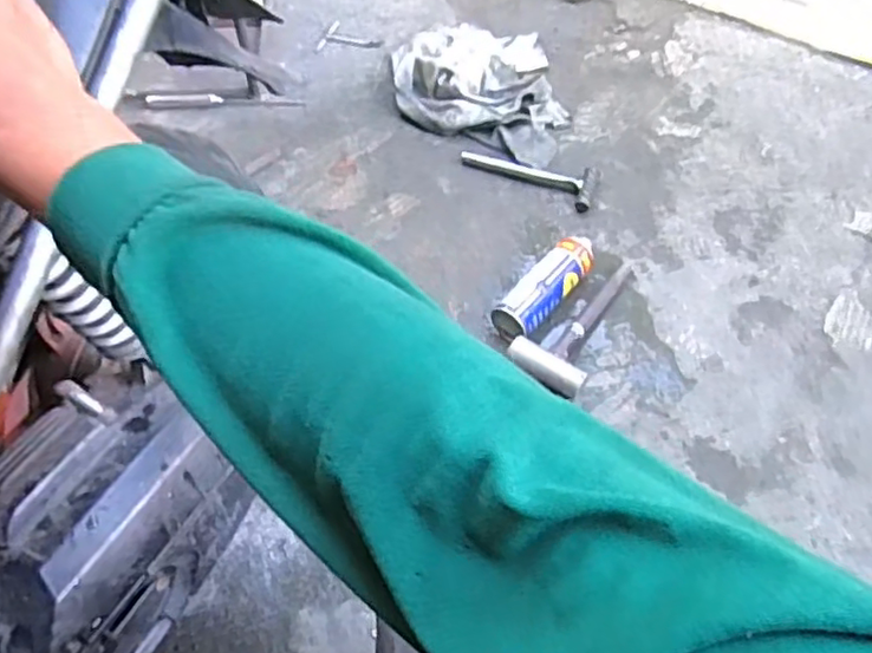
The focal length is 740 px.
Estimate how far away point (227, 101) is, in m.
1.433
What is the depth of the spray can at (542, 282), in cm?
115.8
